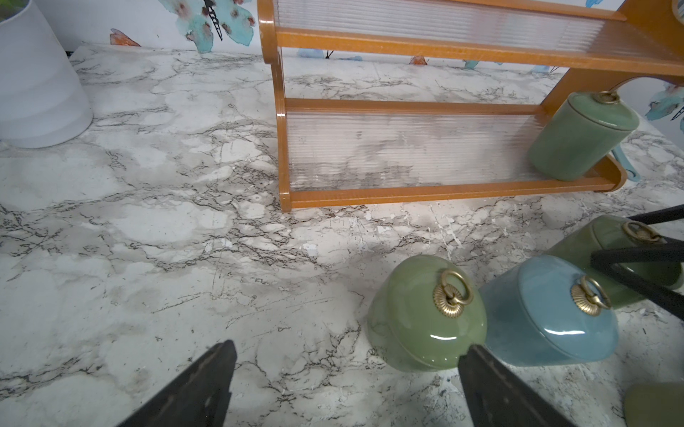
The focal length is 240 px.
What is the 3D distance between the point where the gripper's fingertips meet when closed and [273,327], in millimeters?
145

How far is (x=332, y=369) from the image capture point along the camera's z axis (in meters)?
0.207

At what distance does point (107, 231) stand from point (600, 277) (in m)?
0.482

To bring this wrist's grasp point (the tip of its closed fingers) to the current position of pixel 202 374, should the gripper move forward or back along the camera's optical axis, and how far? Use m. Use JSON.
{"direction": "back", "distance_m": 0.020}

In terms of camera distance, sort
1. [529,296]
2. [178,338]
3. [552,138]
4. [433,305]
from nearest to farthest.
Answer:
[433,305], [529,296], [178,338], [552,138]

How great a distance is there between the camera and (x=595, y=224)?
23.1 centimetres

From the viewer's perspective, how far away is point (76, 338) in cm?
19.4

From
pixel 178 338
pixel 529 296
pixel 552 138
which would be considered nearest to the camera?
pixel 529 296

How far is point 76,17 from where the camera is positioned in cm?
37.9

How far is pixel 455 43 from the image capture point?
200 millimetres

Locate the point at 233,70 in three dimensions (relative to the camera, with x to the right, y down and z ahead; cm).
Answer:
(-19.6, -24.1, 41.9)

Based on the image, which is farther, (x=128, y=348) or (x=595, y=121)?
(x=595, y=121)

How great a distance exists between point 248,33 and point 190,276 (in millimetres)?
414

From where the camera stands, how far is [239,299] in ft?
0.743

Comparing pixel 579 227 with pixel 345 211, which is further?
pixel 579 227

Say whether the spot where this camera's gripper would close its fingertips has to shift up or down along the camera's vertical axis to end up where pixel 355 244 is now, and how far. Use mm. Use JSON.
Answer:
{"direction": "up", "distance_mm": 22}

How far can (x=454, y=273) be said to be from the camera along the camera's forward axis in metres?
0.174

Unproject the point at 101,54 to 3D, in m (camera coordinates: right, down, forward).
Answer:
(-0.398, -0.250, 0.391)

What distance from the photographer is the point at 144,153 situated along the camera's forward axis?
29.9 centimetres

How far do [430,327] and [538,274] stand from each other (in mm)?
106

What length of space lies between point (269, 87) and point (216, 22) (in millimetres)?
143

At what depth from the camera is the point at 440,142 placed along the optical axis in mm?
386

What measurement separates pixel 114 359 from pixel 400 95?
49.9 cm

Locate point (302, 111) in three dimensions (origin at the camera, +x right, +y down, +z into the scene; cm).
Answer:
(-6.6, -15.2, 36.9)

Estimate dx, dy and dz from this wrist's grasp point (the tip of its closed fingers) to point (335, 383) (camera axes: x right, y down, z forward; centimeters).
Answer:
(-0.8, 8.1, 10.7)

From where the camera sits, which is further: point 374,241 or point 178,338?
point 374,241

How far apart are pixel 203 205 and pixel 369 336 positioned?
222 mm
